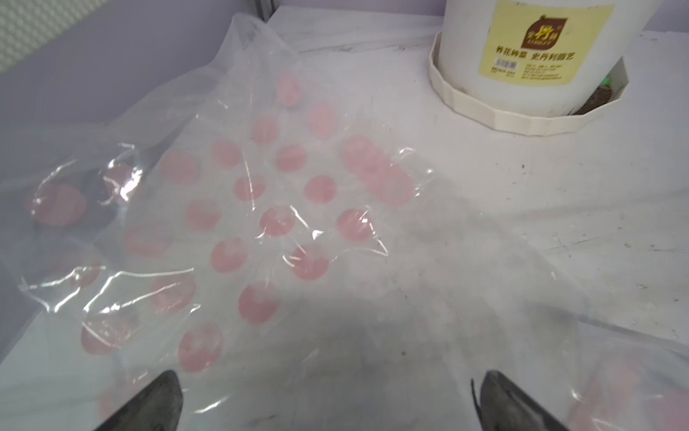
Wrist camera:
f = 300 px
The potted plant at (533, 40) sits 20.2 cm from the camera.
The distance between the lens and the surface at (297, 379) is 16.2 cm.
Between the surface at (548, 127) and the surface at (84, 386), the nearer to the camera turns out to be the surface at (84, 386).
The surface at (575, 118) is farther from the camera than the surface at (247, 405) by 8.0 cm.
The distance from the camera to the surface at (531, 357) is 16.2 cm.
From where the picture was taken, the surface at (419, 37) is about 34.7 cm away.
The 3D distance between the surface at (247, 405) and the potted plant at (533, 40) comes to 27.3 cm.
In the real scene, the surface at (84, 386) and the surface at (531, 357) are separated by 25.1 cm, point to point.
